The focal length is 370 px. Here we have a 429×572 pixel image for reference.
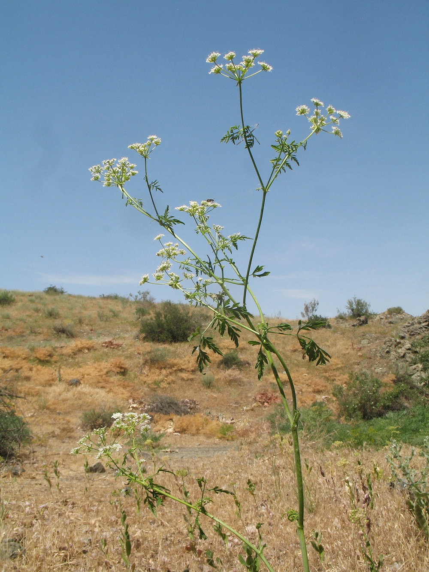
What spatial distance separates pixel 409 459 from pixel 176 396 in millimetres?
11697

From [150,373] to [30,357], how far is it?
5.06m

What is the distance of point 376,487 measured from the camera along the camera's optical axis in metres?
3.83

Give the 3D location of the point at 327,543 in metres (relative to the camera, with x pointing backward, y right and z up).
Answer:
(-2.96, 0.89, -2.04)

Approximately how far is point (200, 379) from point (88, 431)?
21.6 ft

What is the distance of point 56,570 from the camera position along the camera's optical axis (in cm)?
292

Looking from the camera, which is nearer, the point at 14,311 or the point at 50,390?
the point at 50,390

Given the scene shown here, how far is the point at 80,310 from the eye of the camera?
24.9 metres

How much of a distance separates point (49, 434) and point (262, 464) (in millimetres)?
6012

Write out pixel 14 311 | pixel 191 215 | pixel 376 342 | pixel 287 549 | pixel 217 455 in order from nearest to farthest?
pixel 191 215, pixel 287 549, pixel 217 455, pixel 376 342, pixel 14 311

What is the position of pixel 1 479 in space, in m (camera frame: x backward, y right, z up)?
(-5.69, -3.24, -2.94)

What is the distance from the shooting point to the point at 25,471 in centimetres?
642

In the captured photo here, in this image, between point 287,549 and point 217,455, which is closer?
point 287,549

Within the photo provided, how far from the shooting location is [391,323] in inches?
835

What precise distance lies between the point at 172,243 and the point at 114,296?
29.9 meters

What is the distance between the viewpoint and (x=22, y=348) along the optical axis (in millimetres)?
16391

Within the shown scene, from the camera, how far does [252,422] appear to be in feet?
36.1

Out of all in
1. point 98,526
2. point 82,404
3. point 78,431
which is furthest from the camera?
point 82,404

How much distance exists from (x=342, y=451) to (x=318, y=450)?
1.78 ft

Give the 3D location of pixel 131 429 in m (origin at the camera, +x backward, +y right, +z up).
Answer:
(-2.04, -0.45, -0.78)

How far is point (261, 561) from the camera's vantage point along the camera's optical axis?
2.92m

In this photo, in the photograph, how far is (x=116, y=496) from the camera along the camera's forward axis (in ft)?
14.7

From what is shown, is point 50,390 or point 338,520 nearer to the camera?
point 338,520
